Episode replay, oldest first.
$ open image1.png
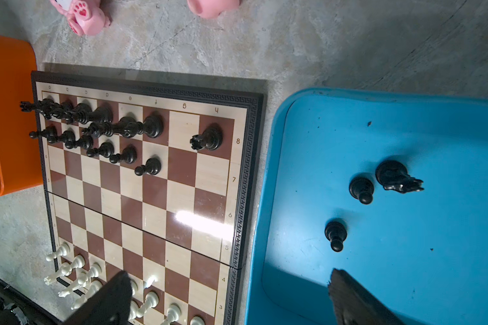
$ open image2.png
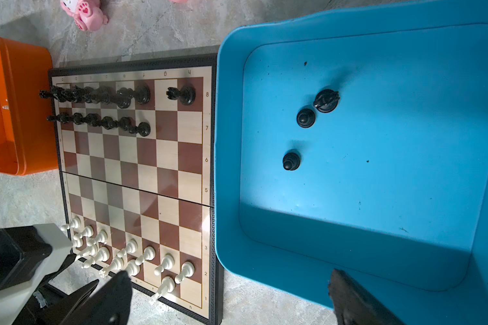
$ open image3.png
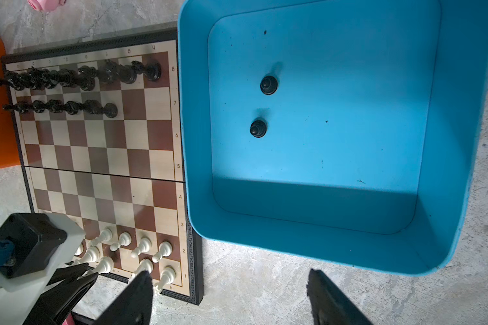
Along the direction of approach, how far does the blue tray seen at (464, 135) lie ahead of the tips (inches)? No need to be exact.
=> around 2 in
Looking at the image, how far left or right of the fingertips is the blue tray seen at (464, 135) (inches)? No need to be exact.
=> right 5 in
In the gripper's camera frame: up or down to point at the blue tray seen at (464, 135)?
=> up
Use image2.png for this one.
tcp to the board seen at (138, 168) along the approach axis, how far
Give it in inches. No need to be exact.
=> around 7 in
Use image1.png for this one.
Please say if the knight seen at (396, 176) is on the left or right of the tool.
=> right
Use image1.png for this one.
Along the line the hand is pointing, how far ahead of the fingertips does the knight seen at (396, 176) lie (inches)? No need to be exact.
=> around 2 in
